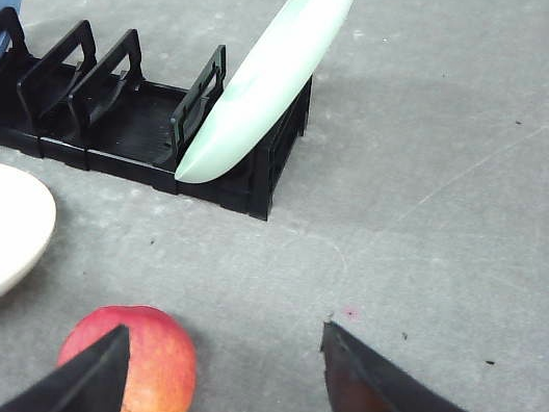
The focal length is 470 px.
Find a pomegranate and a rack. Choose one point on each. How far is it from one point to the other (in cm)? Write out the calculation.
Pomegranate: pixel (161, 363), depth ~ 24.4 cm
Rack: pixel (85, 116), depth ~ 38.8 cm
Offset across the image ~ 18.2 cm
Depth offset = 38.8 - 24.4 = 14.4 cm
Straight-line distance = sqrt(offset across the image**2 + depth offset**2) = sqrt(18.2**2 + 14.4**2) = 23.2 cm
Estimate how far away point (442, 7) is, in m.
0.556
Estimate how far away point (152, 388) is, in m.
0.238
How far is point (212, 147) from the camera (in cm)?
28.2
